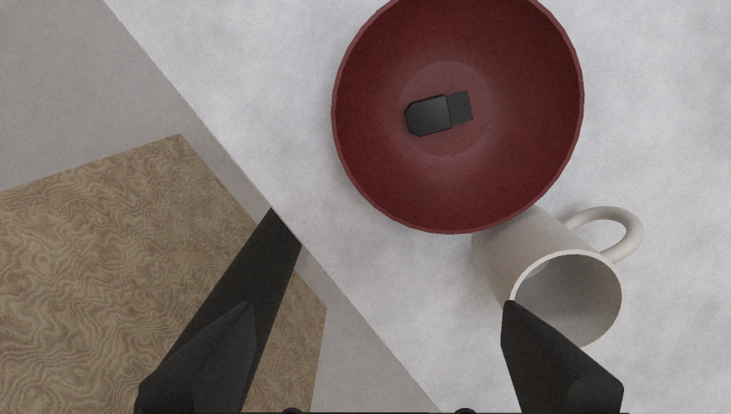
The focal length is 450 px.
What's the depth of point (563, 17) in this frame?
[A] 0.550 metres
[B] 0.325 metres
B
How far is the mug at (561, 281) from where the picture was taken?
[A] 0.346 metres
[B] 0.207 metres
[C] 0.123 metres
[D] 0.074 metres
A
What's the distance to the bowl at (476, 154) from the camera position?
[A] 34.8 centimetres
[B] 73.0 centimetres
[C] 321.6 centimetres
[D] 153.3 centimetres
A
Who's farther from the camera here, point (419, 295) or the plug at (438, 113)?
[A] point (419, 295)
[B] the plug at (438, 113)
A
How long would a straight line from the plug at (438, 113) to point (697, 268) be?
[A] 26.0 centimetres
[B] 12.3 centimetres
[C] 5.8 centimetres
A
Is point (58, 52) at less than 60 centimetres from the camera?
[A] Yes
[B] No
B
